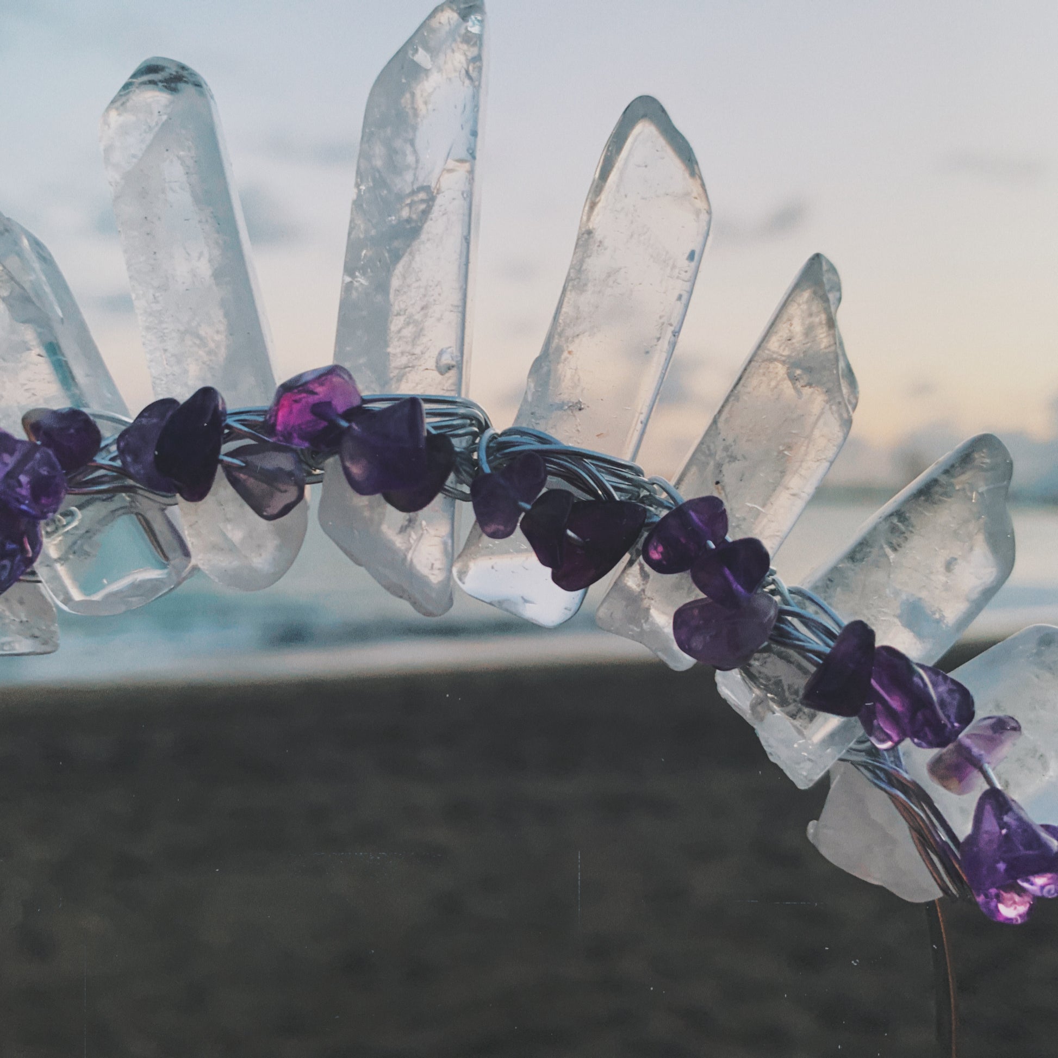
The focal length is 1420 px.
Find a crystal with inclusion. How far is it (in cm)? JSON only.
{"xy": [194, 291], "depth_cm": 12.8}
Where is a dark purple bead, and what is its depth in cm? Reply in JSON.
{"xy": [193, 443], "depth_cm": 11.6}
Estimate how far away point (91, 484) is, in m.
0.123
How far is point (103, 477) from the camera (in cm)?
12.2
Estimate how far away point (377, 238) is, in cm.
12.7
